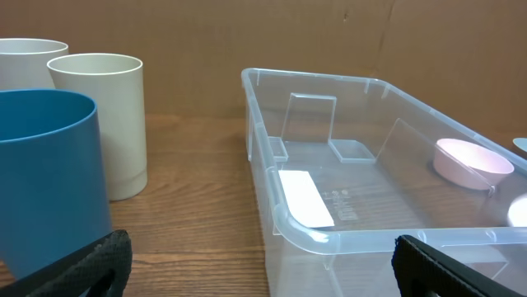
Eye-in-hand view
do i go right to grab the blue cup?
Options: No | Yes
No
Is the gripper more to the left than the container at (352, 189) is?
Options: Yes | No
Yes
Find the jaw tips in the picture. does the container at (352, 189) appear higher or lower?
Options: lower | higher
higher
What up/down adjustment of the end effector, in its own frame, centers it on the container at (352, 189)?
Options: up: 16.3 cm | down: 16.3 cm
down: 16.3 cm
